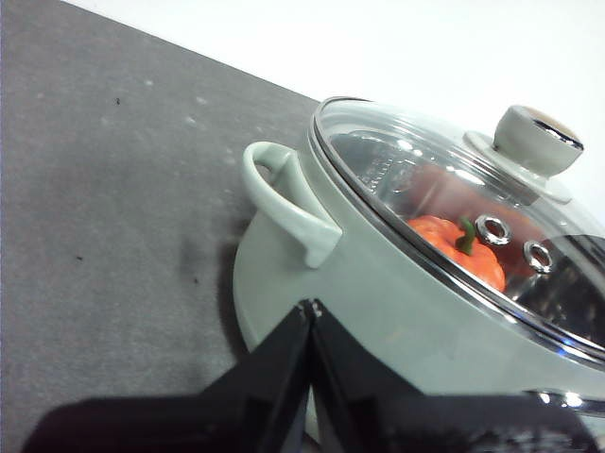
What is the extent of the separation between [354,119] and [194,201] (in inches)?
6.25

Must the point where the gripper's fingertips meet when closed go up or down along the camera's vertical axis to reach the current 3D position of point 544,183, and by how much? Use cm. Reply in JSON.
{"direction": "up", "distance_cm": 5.0}

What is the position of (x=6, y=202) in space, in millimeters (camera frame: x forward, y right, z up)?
(277, -195, 16)

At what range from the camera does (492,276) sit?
275 mm

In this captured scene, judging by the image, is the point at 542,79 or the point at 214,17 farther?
the point at 542,79

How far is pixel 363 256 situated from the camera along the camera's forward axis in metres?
0.187

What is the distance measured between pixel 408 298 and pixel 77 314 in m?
0.180

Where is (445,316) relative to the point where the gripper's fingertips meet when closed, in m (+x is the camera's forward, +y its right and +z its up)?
(0.041, 0.055, -0.009)

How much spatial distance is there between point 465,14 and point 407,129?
1.829 ft

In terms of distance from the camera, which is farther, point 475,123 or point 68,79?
point 475,123

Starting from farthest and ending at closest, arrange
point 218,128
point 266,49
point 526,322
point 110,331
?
point 266,49
point 218,128
point 110,331
point 526,322

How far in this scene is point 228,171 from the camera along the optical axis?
440mm

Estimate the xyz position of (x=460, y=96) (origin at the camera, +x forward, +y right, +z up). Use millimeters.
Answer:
(871, 305, 264)

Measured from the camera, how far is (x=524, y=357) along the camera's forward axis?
173mm

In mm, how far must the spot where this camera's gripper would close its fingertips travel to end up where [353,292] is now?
64

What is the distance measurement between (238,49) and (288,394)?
2.341 ft

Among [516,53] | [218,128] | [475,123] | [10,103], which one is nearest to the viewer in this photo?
[10,103]

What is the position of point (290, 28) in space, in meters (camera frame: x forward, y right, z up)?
(0.712, -0.031, 0.329)

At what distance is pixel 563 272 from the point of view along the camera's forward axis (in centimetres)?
31.4

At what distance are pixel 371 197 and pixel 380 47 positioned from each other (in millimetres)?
663

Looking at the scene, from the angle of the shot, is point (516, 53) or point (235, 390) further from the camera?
point (516, 53)

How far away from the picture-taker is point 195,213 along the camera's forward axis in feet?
1.175

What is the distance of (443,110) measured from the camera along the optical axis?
886 mm

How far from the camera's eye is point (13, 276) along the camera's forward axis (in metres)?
0.238

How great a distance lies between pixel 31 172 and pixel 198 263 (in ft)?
0.444

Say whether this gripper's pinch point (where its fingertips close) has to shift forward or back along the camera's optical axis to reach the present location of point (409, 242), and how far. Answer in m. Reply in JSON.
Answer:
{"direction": "forward", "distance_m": 0.045}

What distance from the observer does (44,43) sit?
475 millimetres
